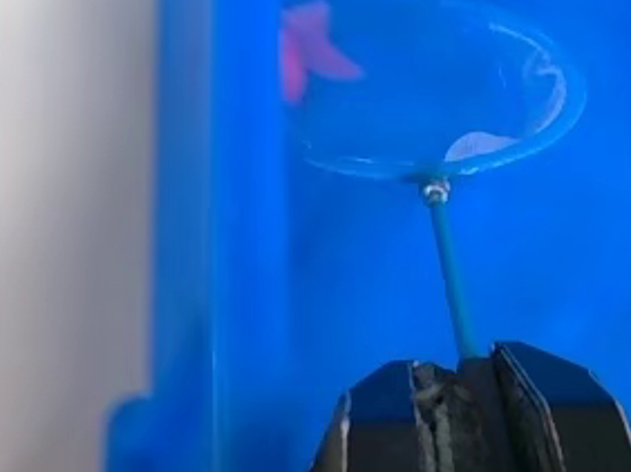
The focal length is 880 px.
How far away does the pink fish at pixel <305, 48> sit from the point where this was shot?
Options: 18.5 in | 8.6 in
8.6 in
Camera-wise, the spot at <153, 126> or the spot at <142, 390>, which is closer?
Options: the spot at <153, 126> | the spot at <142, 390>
the spot at <142, 390>
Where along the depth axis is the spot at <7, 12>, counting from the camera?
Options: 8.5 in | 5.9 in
8.5 in
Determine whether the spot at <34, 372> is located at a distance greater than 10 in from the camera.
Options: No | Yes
No
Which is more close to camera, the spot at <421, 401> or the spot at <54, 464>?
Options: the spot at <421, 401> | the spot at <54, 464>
the spot at <421, 401>
